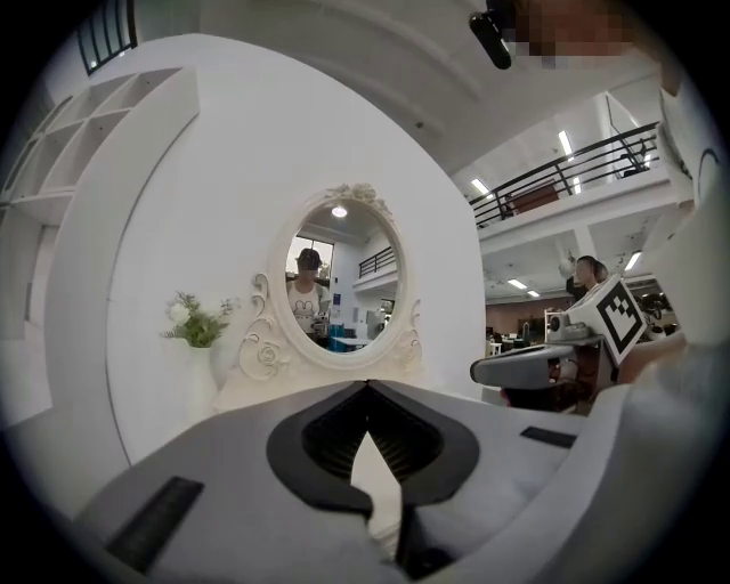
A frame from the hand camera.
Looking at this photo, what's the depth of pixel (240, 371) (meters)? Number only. 0.392
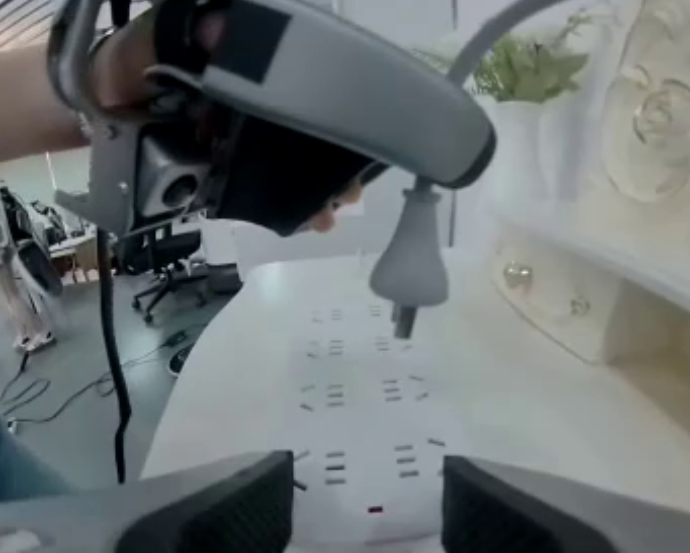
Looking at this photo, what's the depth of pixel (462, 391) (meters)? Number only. 0.180
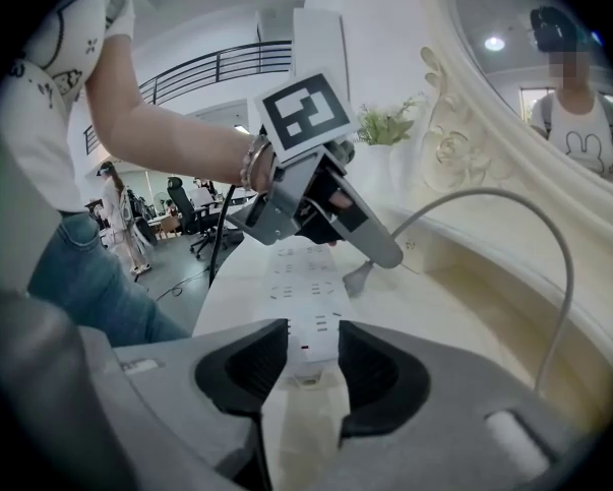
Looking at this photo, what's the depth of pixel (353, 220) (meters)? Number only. 0.128
